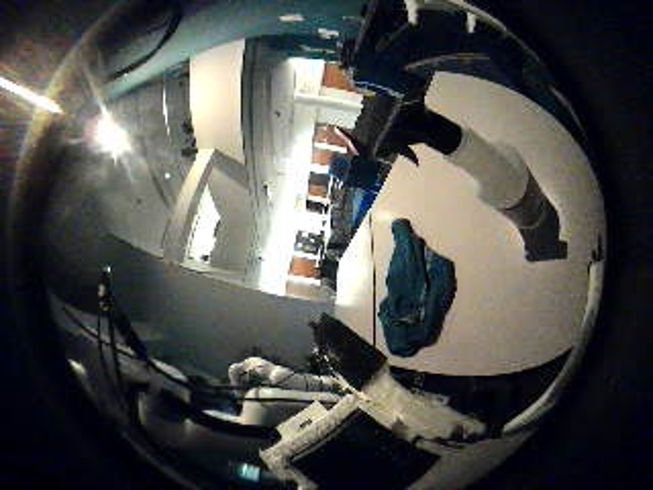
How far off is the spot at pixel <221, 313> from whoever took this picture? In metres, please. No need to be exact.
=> 2.04
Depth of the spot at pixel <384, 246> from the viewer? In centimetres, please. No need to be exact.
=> 68
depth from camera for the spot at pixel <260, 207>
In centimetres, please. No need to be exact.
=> 427
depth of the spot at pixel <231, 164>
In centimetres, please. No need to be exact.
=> 306
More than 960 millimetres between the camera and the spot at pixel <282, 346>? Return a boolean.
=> True
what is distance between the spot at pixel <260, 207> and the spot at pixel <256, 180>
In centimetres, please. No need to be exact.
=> 84
